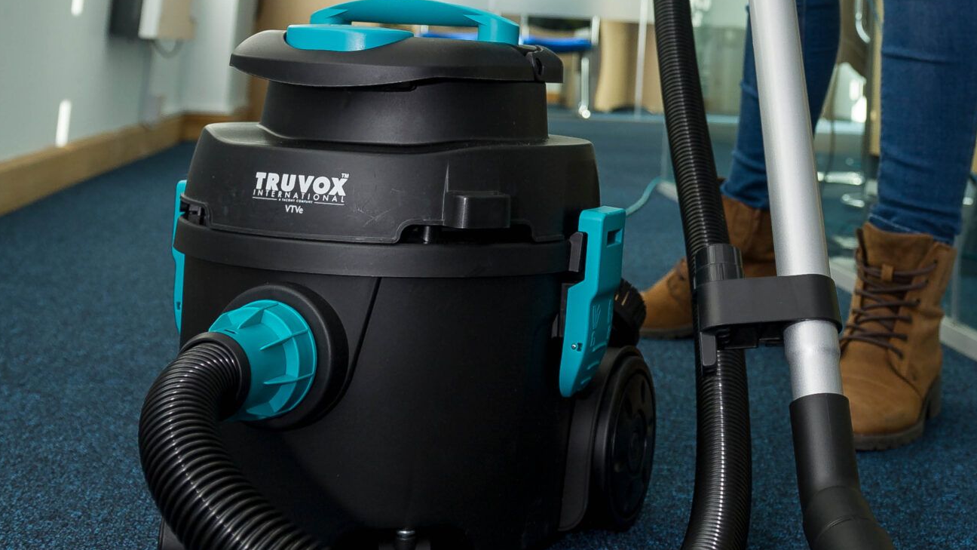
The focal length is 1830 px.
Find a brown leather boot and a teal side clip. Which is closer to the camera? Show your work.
Brown leather boot: pixel (895, 337), depth ~ 172.2 cm
Teal side clip: pixel (592, 299), depth ~ 122.2 cm
Comparison: 122.2 < 172.2
Closer: teal side clip
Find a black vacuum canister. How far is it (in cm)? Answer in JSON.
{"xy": [421, 293], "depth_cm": 114.4}
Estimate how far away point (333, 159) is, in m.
1.137
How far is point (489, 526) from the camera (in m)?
1.211
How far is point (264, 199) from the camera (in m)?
1.148
